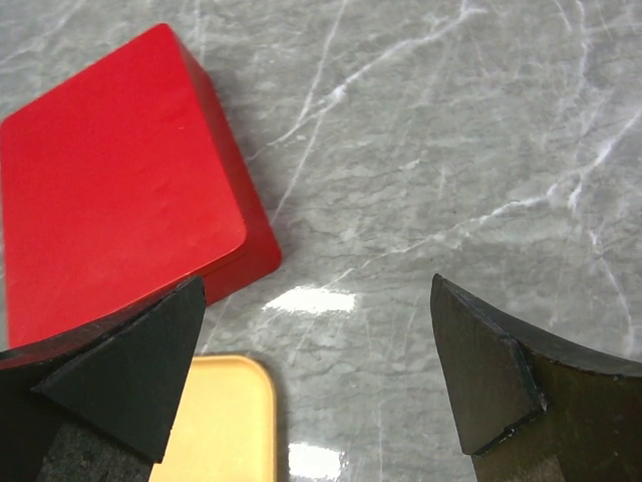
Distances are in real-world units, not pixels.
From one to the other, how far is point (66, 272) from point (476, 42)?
388mm

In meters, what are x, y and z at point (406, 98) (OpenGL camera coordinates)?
(0.069, 0.123, -0.346)

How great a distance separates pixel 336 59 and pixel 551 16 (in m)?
0.189

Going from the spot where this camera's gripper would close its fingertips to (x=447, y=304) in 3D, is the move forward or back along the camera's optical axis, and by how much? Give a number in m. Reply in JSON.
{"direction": "back", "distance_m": 0.022}

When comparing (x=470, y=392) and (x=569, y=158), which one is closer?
(x=470, y=392)

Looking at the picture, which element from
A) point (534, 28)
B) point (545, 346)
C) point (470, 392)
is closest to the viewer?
point (545, 346)

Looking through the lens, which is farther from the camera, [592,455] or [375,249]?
[375,249]

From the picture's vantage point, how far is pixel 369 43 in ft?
1.229

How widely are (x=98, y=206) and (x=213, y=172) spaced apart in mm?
100

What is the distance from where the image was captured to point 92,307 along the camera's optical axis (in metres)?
0.281

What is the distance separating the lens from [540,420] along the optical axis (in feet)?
0.235

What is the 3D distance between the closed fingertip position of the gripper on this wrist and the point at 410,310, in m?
0.162

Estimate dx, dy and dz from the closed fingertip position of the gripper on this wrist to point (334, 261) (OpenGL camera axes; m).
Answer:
(0.010, 0.000, -0.171)

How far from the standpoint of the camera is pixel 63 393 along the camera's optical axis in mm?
72

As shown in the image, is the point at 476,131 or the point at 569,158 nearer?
the point at 569,158

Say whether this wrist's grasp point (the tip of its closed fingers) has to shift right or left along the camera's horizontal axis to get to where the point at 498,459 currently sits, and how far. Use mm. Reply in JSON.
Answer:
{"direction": "right", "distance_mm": 44}

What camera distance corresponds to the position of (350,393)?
287 mm

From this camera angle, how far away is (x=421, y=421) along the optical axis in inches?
10.62

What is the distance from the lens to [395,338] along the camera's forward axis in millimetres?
290

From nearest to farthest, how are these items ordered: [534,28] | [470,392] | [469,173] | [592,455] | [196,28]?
[592,455]
[470,392]
[469,173]
[534,28]
[196,28]

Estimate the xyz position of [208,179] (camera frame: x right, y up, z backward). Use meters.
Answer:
(-0.089, 0.044, -0.291)

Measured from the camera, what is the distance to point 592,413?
5.7 cm

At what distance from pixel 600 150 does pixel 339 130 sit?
0.206m

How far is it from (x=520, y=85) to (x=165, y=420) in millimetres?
343

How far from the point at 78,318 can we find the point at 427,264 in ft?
0.849

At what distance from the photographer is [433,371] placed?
277mm

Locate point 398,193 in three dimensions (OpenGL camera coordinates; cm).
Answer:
(5.8, 3.7, -32.3)
